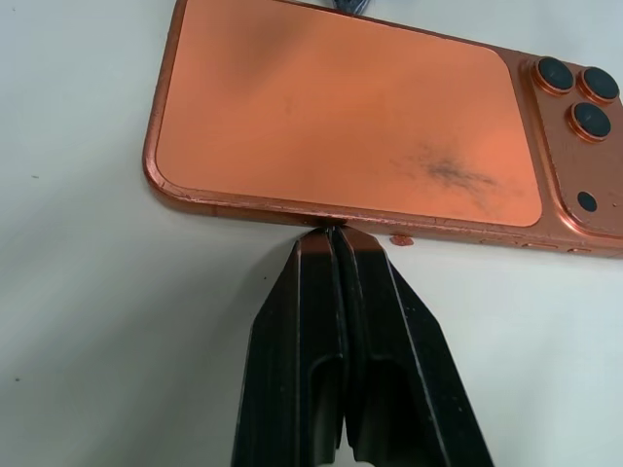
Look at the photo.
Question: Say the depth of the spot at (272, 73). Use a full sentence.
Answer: From where the picture was taken, the spot at (272, 73) is about 104 mm away.

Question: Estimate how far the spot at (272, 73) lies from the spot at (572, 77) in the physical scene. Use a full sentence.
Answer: The segment joining the spot at (572, 77) and the spot at (272, 73) has a length of 102 mm.

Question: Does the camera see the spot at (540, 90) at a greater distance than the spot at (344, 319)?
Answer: Yes.

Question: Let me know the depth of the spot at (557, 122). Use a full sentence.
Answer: Relative to the camera, the spot at (557, 122) sits at a depth of 122 mm.

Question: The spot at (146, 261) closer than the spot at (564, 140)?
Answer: Yes.

